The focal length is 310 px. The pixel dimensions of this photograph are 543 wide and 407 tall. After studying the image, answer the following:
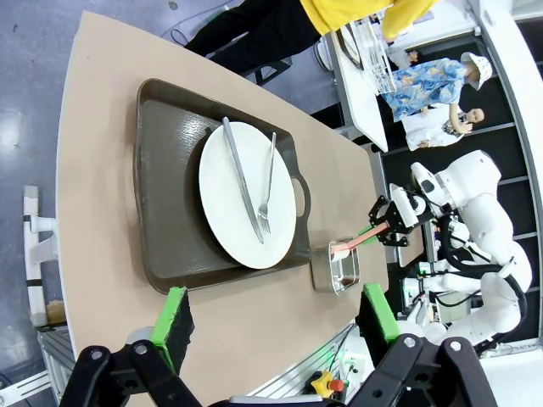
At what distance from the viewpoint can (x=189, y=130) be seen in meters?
0.455

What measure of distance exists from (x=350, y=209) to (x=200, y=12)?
178.7 cm

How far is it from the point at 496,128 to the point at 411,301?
297.5 centimetres

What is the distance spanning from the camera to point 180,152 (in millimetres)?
433

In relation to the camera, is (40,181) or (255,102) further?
(40,181)

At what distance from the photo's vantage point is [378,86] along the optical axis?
1776mm

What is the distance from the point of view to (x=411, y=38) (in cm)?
367.5

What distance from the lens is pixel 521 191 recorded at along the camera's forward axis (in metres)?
3.205

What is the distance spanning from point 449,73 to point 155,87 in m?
2.195

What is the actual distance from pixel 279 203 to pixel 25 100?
3.688ft

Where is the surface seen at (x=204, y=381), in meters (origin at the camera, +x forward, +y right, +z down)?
(0.387, -0.095, 0.249)

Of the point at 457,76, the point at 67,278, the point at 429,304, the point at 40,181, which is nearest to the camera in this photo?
the point at 67,278

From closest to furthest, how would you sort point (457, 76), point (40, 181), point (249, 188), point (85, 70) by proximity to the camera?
1. point (85, 70)
2. point (249, 188)
3. point (40, 181)
4. point (457, 76)

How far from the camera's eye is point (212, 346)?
1.360 feet

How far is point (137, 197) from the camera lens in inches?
13.88

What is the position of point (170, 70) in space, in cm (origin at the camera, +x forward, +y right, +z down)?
(43.7, -15.9, -21.7)

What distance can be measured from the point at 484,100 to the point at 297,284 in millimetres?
4283

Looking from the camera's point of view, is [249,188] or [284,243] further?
[284,243]

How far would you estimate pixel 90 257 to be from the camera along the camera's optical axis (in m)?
0.298

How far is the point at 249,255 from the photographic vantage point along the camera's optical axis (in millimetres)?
491

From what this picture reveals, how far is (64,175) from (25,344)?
97.8 centimetres

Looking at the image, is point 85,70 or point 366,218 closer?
point 85,70

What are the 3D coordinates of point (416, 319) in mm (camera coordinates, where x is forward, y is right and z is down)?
(2130, 1138, 872)
